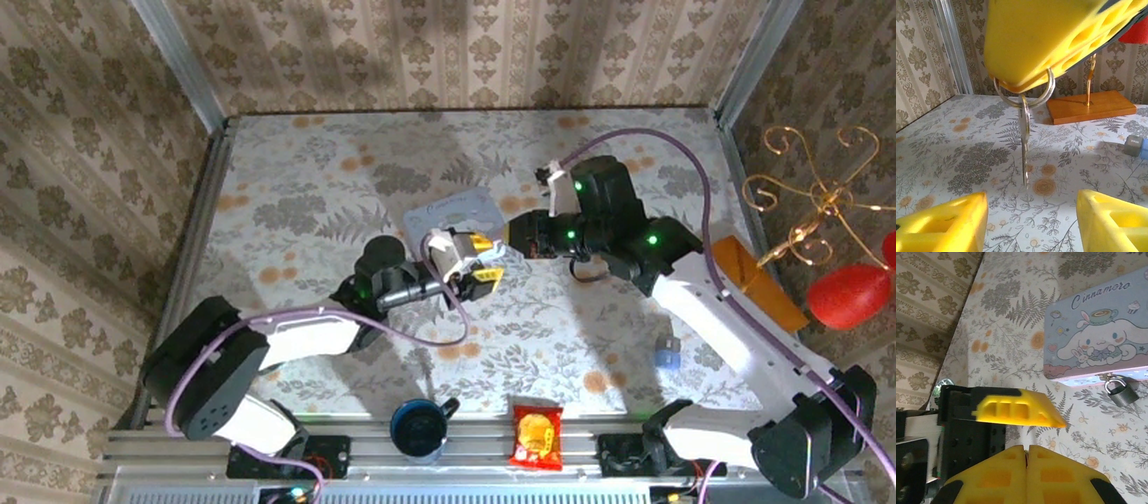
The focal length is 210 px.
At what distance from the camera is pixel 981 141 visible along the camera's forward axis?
19.19 inches

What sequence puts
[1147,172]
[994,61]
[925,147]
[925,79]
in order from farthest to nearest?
[925,79] → [925,147] → [1147,172] → [994,61]

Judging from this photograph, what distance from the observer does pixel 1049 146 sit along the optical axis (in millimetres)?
437

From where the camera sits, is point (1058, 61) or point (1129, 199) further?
point (1129, 199)

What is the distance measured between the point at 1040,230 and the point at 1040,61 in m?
0.273

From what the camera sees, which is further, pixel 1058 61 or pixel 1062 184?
pixel 1062 184

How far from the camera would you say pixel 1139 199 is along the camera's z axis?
0.299 meters

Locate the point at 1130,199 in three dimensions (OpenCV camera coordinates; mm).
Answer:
(165, 112, 302)

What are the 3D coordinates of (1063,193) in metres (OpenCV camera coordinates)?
(0.067, 0.110, 0.328)

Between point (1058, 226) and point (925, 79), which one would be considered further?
point (925, 79)

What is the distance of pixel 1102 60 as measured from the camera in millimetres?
572

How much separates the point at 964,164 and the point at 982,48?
0.448 m

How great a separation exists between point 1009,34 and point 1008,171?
1.132ft

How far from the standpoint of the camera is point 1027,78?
0.229ft

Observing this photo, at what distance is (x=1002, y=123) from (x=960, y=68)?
33.6 cm

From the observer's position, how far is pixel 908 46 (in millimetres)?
598

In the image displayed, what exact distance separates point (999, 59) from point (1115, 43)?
0.570 m

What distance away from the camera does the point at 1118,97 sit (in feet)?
1.806

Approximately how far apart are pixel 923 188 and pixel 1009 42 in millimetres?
386

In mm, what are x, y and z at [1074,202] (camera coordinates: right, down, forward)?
(81, 118, 310)

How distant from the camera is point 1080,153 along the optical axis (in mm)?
406

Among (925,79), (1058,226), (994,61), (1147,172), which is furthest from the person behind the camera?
(925,79)

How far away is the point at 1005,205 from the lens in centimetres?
32.4
